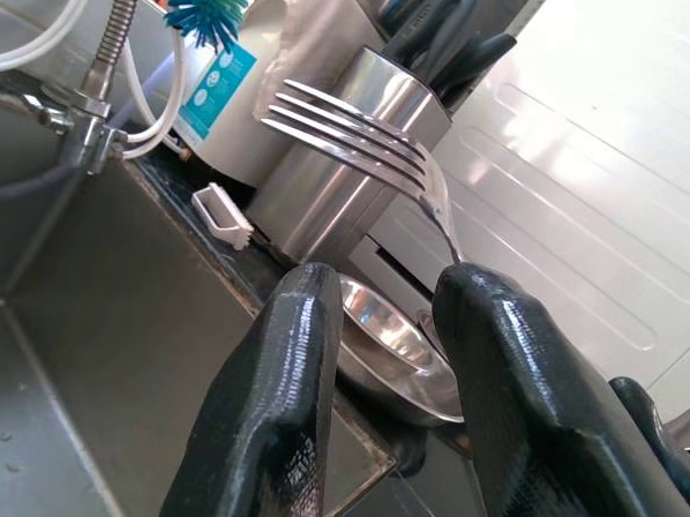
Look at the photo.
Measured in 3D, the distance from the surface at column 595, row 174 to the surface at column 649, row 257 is one hundred thirty-five millimetres.
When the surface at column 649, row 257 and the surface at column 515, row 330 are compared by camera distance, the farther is the surface at column 649, row 257.
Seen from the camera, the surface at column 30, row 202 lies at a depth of four hundred sixty-five millimetres.
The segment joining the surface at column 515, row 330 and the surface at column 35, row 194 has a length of five hundred twenty-three millimetres.
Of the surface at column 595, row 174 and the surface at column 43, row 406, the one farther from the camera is the surface at column 595, row 174.
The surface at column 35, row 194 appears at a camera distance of four hundred sixty-two millimetres.
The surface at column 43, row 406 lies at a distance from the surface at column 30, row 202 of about two hundred two millimetres.
